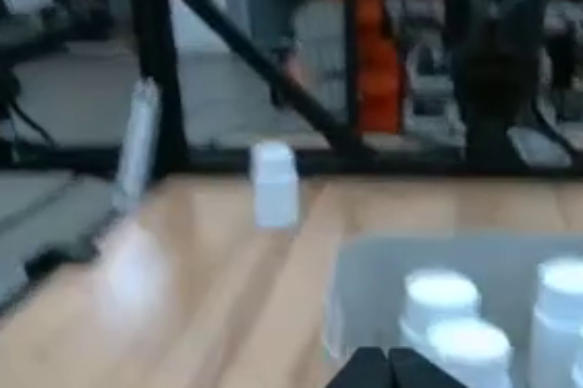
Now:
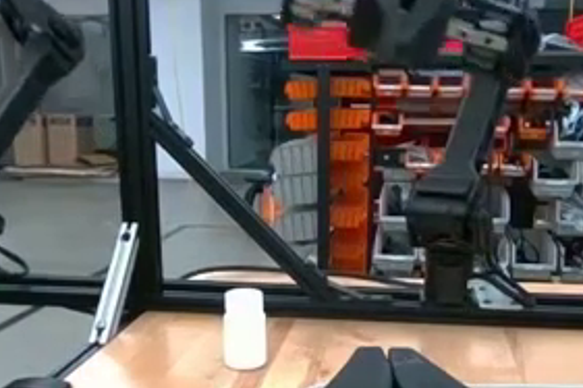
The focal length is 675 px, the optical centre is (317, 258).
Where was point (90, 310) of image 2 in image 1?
[113, 174]
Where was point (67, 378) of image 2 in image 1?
[94, 242]
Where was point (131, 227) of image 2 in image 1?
[148, 83]
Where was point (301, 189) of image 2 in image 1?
[328, 53]
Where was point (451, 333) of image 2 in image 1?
[492, 189]
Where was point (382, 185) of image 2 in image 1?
[412, 46]
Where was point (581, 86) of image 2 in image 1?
out of view
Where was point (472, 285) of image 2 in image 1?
[514, 139]
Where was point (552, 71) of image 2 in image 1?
out of view
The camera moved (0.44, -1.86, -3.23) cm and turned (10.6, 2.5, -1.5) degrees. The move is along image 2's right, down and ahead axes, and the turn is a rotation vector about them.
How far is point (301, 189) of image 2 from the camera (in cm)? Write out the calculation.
Same point in image 1: (328, 53)
Lens distortion: small
Corrected for the turn = (328, 53) rotated by (-10.6, -2.5, 1.5) degrees = (302, 184)
Disparity in y = 184 - 189 = -5 px, too small to triangulate
Depth by eye: about 286.1 cm
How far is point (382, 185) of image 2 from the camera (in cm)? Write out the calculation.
Same point in image 1: (412, 46)
Lens distortion: small
Corrected for the turn = (412, 46) rotated by (-10.6, -2.5, 1.5) degrees = (383, 180)
Disparity in y = 180 - 185 = -5 px, too small to triangulate
Depth by eye: about 270.5 cm
